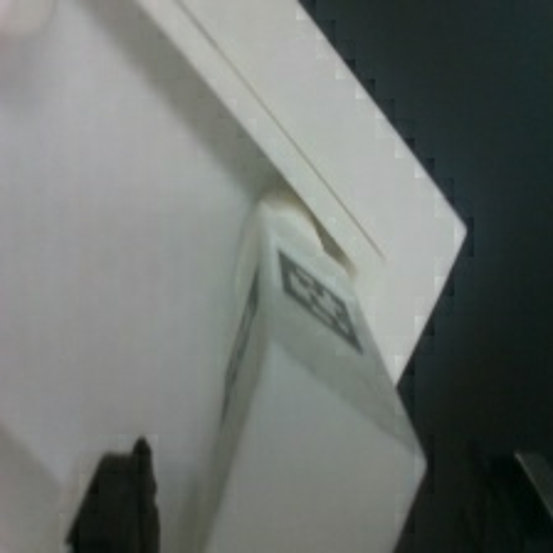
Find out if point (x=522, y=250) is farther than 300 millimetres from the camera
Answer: no
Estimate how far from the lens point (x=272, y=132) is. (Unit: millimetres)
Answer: Estimated at 125 millimetres.
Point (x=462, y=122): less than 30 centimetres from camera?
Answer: yes
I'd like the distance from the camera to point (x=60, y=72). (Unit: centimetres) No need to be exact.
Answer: I'd estimate 14 centimetres.
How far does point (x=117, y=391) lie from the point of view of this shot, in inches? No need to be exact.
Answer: It's roughly 7 inches from the lens.
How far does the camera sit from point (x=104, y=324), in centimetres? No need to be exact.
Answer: Somewhere near 16 centimetres.
